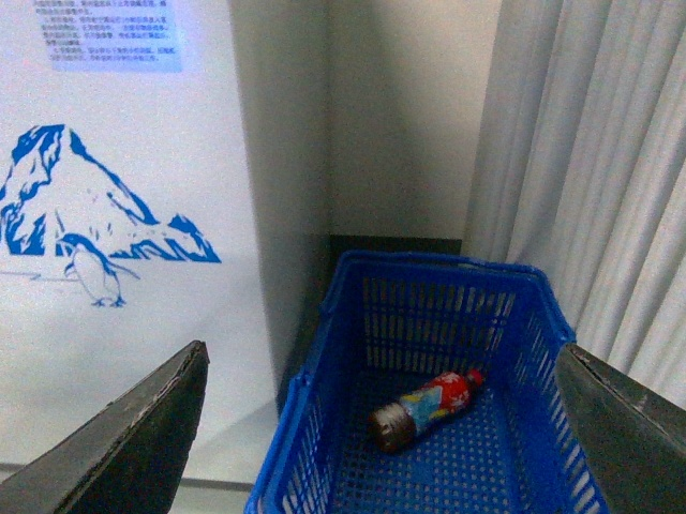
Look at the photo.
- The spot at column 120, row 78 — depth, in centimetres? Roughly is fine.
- 31 cm, roughly.
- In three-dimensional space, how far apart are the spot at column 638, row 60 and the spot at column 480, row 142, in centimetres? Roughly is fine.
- They're about 45 cm apart.
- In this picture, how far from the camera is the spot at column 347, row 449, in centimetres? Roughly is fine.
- 68 cm.
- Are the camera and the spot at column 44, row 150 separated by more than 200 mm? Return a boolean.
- True
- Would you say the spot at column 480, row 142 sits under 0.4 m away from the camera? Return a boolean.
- False
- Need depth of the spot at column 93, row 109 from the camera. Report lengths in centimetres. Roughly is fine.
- Approximately 32 cm.
